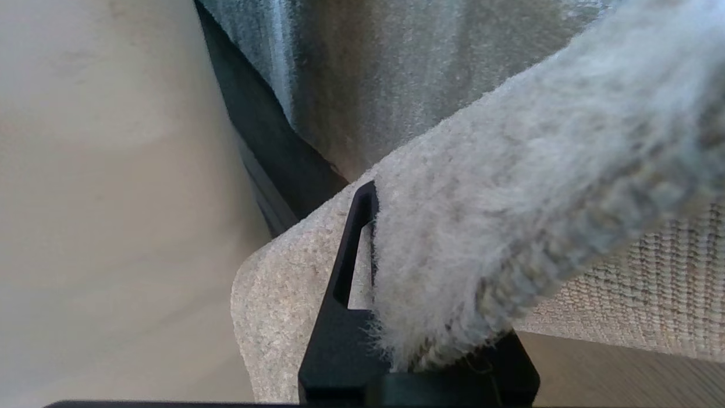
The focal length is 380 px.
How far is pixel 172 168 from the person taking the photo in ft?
0.634

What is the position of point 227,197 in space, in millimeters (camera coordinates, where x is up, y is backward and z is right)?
(4, -234, -84)

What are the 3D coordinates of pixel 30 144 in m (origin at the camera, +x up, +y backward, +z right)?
(0.023, -0.147, -0.130)

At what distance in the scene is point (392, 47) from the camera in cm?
25.7

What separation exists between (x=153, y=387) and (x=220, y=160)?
0.949 feet

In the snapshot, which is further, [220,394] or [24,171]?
[220,394]

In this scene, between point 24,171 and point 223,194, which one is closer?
point 24,171

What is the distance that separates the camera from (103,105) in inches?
5.98

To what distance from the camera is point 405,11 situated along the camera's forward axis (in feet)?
0.793

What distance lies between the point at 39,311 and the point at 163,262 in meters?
0.066

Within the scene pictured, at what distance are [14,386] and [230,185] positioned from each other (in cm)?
19.9

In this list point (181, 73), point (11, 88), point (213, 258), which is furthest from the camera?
point (213, 258)

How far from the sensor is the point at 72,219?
7.15 inches

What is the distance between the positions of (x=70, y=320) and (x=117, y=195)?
0.107 m

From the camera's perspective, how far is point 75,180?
0.552 feet

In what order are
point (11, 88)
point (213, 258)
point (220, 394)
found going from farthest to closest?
1. point (220, 394)
2. point (213, 258)
3. point (11, 88)

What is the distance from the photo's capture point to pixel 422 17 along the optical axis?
0.231 m

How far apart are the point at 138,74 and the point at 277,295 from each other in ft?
0.361

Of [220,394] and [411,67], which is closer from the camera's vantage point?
[411,67]

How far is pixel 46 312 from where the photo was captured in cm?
21.6

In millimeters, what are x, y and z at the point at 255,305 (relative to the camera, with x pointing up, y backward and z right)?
(-50, -186, -53)

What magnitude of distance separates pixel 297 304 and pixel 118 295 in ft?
0.493

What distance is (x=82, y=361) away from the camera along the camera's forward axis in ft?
0.887
